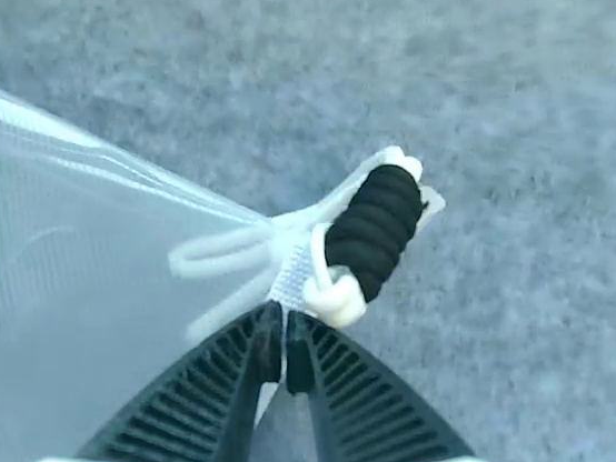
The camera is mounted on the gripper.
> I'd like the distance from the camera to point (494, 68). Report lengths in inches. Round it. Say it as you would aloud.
seven inches
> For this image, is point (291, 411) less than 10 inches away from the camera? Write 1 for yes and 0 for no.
1
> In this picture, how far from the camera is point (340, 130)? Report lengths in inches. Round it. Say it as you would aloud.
seven inches
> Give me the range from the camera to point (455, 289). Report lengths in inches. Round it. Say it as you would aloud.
six inches
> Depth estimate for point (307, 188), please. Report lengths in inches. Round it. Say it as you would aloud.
six inches
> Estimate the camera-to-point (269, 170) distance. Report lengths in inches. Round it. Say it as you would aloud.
six inches
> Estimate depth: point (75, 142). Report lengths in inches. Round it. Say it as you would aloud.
six inches
